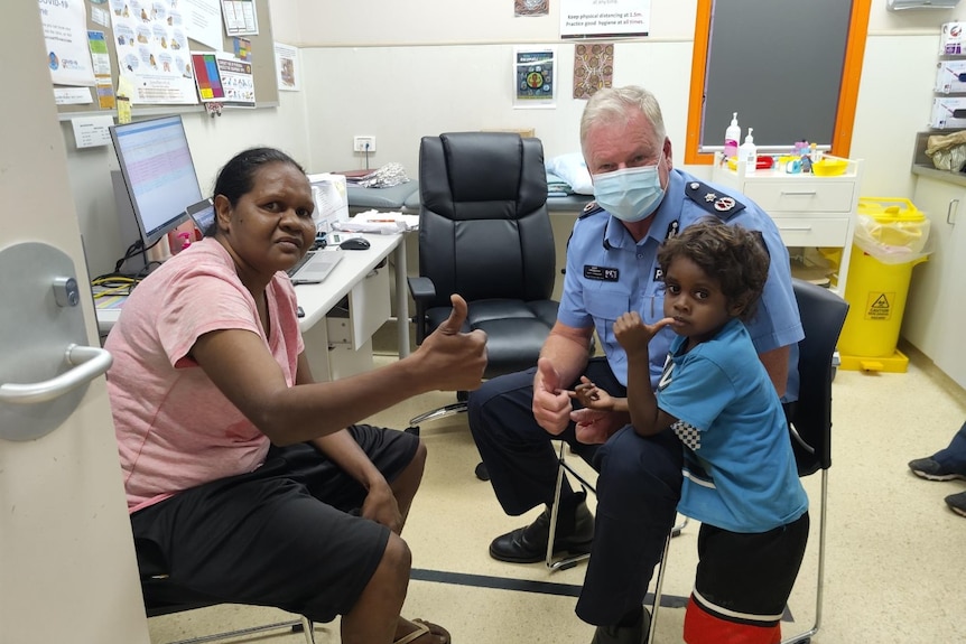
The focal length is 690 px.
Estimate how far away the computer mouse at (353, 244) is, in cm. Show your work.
Edges: (339, 245), (370, 245)
Physical size ≈ 11.5 cm
Apparent size = 370 - 339 = 31 px
Distance from the camera = focal length × physical size / apparent size = 690 × 11.5 / 31 = 256.0 cm
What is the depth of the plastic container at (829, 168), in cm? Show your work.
Edges: (811, 168), (847, 167)
Physical size ≈ 15.7 cm
Apparent size = √((847 - 811)² + (168 - 167)²) = 36 px
Distance from the camera = focal length × physical size / apparent size = 690 × 15.7 / 36 = 300.9 cm
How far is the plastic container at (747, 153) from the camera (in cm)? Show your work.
Edges: (748, 128), (747, 174)
Physical size ≈ 20.6 cm
Apparent size = √((748 - 747)² + (174 - 128)²) = 46 px
Distance from the camera = focal length × physical size / apparent size = 690 × 20.6 / 46 = 309.0 cm
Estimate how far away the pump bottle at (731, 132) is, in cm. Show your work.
Edges: (736, 112), (729, 158)
Physical size ≈ 22.3 cm
Apparent size = √((736 - 729)² + (158 - 112)²) = 47 px
Distance from the camera = focal length × physical size / apparent size = 690 × 22.3 / 47 = 327.4 cm
